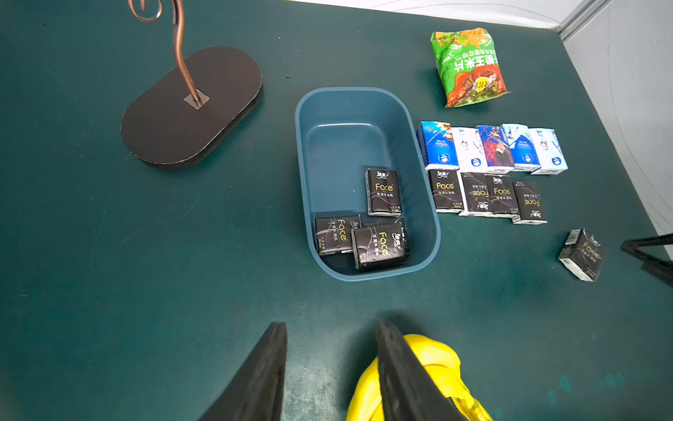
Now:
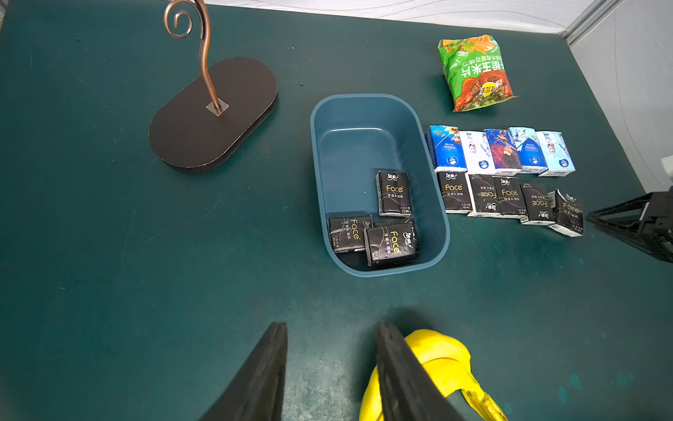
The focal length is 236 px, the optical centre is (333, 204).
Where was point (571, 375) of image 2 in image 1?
[561, 377]
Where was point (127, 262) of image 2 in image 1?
[96, 266]
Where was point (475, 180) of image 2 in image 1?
[467, 178]
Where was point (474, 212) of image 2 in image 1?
[466, 211]
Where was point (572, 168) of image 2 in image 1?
[565, 167]
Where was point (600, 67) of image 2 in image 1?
[593, 64]
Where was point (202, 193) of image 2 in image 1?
[179, 191]
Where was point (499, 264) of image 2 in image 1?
[490, 265]
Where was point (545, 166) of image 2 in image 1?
[537, 164]
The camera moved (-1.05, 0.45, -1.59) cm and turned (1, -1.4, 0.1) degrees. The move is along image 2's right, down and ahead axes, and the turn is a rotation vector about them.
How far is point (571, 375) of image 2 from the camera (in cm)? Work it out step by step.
Match in image 1: (561, 377)
Lens distortion: small, but non-square pixels can throw off triangulation
Depth by eye ≈ 32.1 cm
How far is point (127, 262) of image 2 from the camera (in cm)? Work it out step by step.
Match in image 1: (96, 266)
Lens distortion: small
With the camera's turn undone = (96, 266) rotated by (-1, 1.4, -0.1) degrees = (106, 269)
Parallax in x = 106 - 127 = -21 px
Pixels from centre = 106 - 333 = -227 px
Depth = (focal length * move right - pixels from centre * move ahead) / parallax = (236 * (-1.05) - (-227) * (-1.59)) / (-21) = (-247.8 - 360.93) / (-21) = -608.73 / (-21) = 29.0 cm
